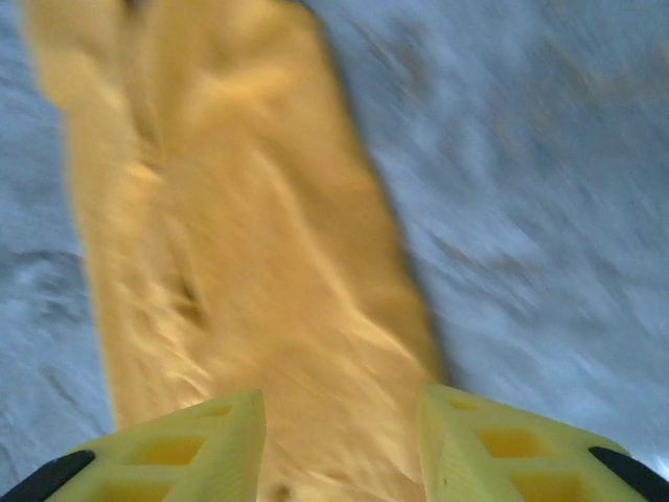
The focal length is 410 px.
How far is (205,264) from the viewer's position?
0.21 m

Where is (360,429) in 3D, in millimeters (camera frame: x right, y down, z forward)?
(10, 75, 171)

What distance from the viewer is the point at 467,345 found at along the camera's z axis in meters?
0.15

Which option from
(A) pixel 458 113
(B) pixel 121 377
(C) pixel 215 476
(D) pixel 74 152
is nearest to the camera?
(C) pixel 215 476

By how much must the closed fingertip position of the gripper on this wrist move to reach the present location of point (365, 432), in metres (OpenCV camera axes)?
(0.011, 0.040, 0.077)

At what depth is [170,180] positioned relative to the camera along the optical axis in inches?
9.19

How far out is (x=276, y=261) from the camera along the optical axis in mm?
195

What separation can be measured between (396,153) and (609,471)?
12.7cm

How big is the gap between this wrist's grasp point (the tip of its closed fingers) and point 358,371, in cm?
7.9

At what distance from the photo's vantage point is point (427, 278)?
159mm

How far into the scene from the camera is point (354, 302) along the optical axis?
169 mm

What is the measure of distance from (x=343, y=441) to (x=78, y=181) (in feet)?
0.88

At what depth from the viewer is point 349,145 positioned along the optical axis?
172 mm

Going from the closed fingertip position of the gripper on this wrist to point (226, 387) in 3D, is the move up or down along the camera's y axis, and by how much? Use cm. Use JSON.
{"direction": "down", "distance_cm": 3.3}

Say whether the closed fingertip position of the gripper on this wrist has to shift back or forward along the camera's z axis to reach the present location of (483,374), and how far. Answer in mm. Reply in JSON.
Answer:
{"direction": "forward", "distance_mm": 57}

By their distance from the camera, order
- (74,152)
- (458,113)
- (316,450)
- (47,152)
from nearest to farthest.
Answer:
1. (458,113)
2. (316,450)
3. (74,152)
4. (47,152)

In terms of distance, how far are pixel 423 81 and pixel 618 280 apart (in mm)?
95

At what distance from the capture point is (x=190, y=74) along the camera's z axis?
0.21 metres

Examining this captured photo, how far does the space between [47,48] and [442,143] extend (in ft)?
1.04

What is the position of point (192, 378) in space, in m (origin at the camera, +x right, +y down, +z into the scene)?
(-0.079, 0.070, 0.224)

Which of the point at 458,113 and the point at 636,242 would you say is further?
the point at 458,113

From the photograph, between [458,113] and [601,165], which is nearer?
[601,165]

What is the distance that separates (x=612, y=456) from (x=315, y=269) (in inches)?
5.33

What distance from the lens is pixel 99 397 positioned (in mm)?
324

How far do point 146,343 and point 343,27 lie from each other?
208 mm

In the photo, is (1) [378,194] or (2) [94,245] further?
(2) [94,245]

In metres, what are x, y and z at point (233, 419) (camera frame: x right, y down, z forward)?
(-0.019, 0.031, 0.075)
